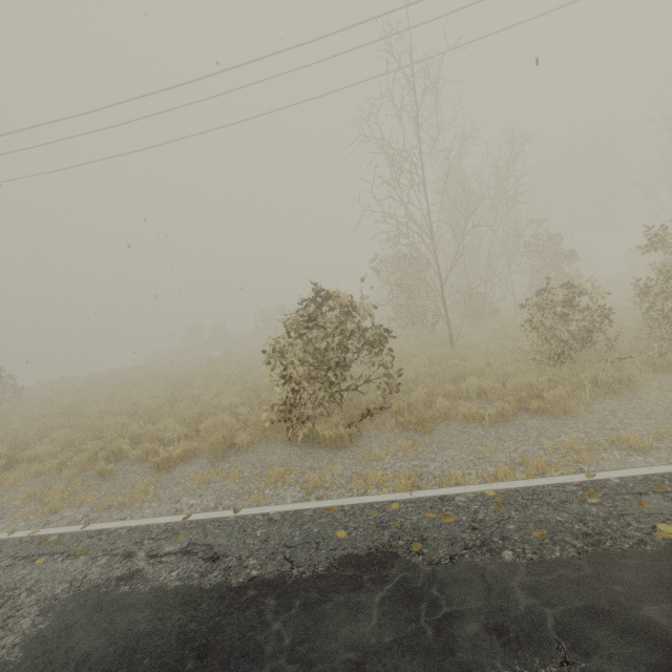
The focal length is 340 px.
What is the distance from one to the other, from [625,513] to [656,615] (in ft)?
4.05

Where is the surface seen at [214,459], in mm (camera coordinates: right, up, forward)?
(-2503, -2546, 6934)

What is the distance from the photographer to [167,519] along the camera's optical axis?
5.04 m

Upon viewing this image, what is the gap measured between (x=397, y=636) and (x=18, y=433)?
1472 cm

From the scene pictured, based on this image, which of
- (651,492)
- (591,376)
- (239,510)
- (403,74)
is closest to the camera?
(651,492)

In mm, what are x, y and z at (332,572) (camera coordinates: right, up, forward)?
(-37, -2409, 3418)

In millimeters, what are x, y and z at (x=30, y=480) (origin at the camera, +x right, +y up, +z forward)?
(-7248, -3431, 7984)

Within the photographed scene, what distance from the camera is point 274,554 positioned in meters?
3.83

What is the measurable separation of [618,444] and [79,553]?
778 centimetres

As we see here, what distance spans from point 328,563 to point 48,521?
18.1 feet

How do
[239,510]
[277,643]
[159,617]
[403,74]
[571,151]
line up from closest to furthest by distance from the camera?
[277,643]
[159,617]
[239,510]
[403,74]
[571,151]

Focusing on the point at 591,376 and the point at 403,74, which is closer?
the point at 591,376

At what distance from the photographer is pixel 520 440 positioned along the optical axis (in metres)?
5.68

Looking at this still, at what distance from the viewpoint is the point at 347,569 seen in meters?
3.43

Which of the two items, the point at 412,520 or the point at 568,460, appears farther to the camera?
the point at 568,460

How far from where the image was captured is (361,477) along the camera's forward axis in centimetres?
538

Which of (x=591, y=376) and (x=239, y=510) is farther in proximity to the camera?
(x=591, y=376)

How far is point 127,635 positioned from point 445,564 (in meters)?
3.05

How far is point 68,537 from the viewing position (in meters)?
5.03

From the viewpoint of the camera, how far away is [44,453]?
347 inches

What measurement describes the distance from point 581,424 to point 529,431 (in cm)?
84

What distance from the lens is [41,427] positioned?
1224 centimetres

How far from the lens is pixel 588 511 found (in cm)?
362
